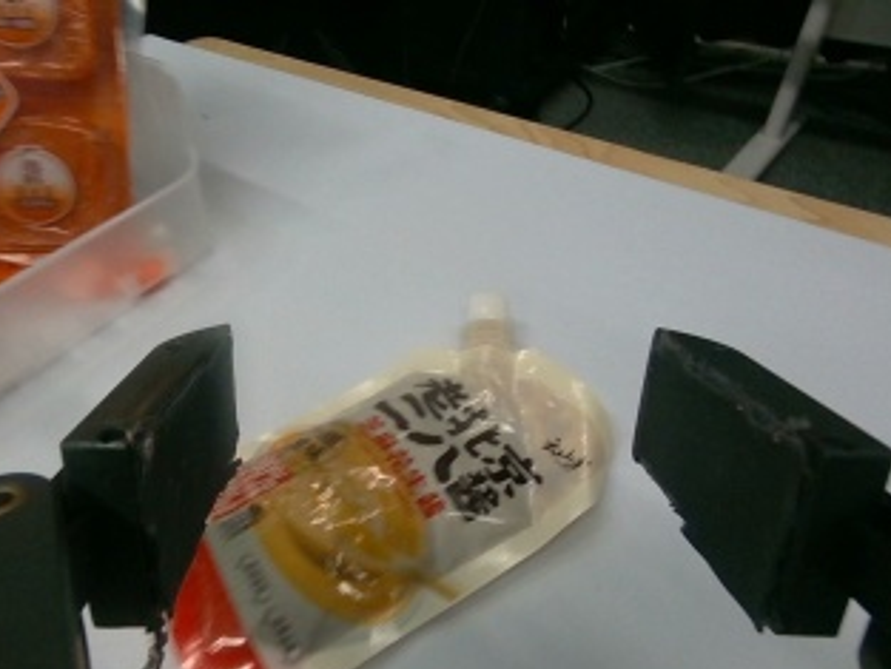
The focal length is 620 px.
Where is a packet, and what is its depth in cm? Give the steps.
Pixel: (385, 505)
Edge pixels: (174, 645), (574, 379)
Size in the image = sqrt((574 - 174)**2 + (645 - 379)**2) = 480 px
True size ~ 16.1 cm
Depth = focal length * true size / size in the image = 620 * 16.1 / 480 = 20.8 cm
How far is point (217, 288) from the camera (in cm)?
31.3
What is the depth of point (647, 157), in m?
0.390
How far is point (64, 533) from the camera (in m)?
0.062
